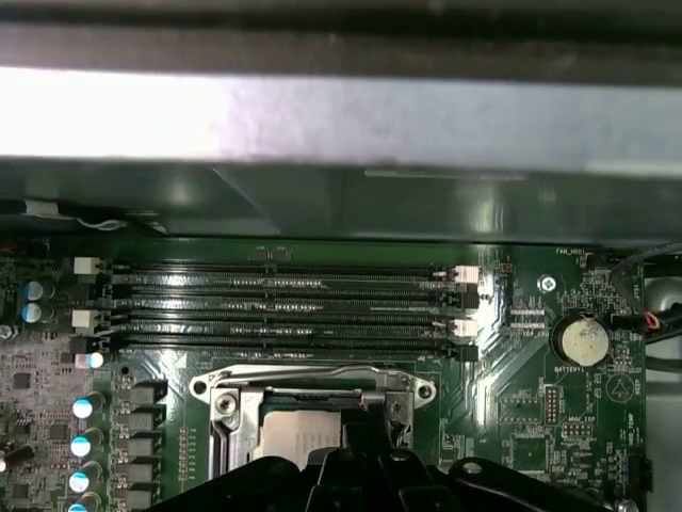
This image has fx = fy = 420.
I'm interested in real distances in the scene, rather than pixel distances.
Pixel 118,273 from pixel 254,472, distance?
4.3 in
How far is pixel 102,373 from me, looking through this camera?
6.9 in
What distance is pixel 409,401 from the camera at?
6.8 in
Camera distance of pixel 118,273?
6.8 in
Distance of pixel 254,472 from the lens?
3.9 in
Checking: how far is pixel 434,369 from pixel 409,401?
0.7 in
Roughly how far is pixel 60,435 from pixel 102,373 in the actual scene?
1.2 in
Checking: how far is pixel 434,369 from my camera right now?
7.0 in
